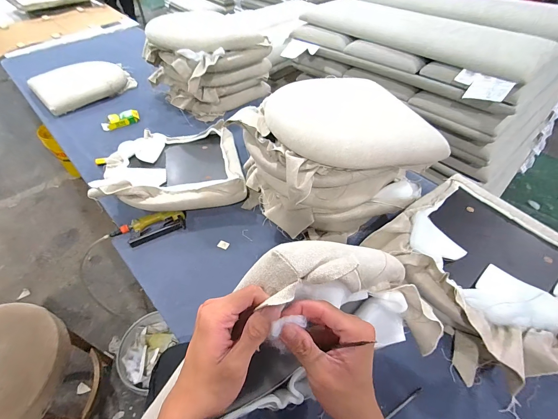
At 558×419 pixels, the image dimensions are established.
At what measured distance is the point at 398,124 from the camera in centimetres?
86.0

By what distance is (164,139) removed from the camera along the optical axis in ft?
3.923

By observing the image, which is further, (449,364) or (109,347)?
(109,347)

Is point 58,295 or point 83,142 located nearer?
point 83,142

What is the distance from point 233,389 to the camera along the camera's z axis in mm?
241

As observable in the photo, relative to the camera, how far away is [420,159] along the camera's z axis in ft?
2.619

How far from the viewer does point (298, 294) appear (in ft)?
0.902

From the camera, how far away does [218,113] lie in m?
1.485

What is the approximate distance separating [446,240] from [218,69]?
115.7 cm

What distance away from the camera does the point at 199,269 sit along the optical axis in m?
0.897

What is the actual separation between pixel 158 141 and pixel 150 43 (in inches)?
19.05

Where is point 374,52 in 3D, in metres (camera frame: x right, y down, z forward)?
(0.473, -0.777, 1.444)

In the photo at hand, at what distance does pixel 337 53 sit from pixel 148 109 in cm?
104.8

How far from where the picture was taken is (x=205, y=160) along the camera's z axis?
3.718ft

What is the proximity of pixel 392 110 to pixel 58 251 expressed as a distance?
2070 mm

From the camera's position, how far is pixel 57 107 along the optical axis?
1432 millimetres

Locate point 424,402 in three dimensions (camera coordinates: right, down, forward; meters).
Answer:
(0.334, 0.443, 0.652)

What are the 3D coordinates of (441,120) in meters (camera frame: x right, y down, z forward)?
(0.753, -0.410, 1.350)

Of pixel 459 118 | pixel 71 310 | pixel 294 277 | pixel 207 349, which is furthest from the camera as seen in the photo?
pixel 71 310

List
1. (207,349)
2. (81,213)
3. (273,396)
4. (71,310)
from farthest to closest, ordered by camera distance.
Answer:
(81,213) > (71,310) > (273,396) > (207,349)

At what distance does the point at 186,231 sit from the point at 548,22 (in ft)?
6.339

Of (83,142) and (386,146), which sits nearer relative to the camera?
(386,146)

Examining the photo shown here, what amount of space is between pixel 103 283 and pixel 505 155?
2.350 m
